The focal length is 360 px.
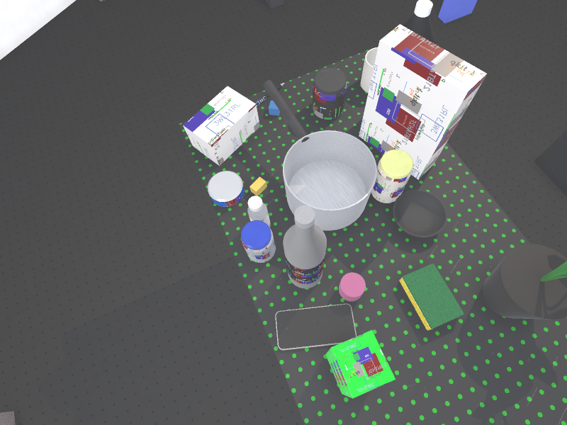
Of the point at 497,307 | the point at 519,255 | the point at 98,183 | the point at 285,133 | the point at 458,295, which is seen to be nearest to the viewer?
the point at 519,255

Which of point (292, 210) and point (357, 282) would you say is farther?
point (292, 210)

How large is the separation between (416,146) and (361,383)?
51.0cm

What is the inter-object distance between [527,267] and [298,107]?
65.4 centimetres

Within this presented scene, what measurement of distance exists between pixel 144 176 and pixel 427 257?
164.2 centimetres

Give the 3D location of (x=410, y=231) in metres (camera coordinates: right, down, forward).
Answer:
(0.283, 0.044, 0.802)

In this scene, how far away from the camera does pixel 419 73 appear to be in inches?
25.61

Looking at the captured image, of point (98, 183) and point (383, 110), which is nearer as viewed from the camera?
point (383, 110)

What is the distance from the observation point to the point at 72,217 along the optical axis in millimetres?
1894

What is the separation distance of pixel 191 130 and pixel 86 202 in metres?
1.366

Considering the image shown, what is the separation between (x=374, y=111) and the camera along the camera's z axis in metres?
0.818

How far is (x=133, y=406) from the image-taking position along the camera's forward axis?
58.97 inches

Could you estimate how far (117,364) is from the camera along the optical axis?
157.1 centimetres

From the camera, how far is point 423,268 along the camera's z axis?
0.744m

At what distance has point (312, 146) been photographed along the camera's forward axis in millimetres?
847

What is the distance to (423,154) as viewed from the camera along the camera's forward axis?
791mm

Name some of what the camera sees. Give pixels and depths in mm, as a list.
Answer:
- bottle [305, 249]: 582 mm
- box [222, 125]: 861 mm

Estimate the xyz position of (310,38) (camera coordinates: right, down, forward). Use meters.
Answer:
(0.180, -1.147, 2.359)
